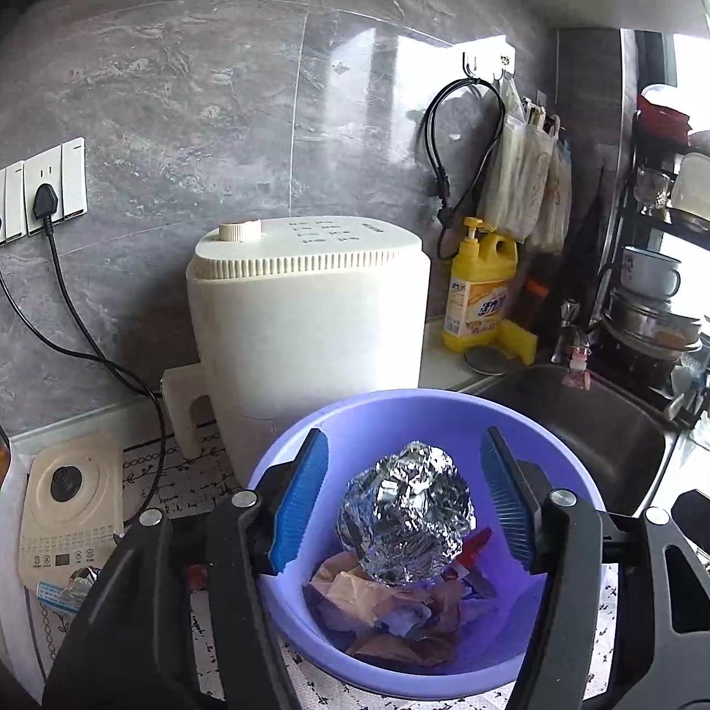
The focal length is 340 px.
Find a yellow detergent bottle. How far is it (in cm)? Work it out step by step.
Location: (476, 295)
Edge pixels: (459, 352), (494, 230)
Size in the image = sqrt((494 - 459)**2 + (352 - 230)**2) = 127 px
Physical size ~ 22.9 cm
Distance = focal length * physical size / size in the image = 340 * 22.9 / 127 = 61.3 cm
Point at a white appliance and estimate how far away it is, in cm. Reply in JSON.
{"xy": [305, 317], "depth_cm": 21.0}
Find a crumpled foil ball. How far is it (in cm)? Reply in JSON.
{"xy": [407, 512], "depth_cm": 10.2}
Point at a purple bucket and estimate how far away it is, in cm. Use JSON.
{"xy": [366, 426], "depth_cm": 22.7}
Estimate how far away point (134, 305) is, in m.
0.305
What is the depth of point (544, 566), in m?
0.060
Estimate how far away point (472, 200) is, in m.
0.544
